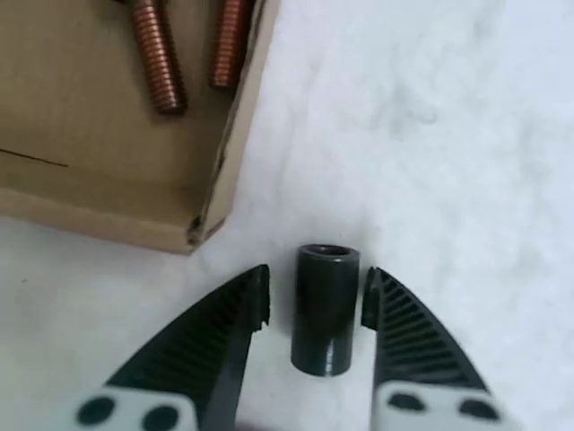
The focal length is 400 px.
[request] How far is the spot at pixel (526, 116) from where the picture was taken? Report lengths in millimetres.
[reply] 117 millimetres
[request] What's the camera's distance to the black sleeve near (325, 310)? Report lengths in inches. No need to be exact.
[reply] 4 inches
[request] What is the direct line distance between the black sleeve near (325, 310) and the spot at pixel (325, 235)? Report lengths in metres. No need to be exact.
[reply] 0.02 metres
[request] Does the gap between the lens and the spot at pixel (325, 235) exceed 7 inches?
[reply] nope
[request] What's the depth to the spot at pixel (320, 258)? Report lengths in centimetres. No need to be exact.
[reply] 11 centimetres
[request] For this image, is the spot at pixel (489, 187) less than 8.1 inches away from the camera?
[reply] yep
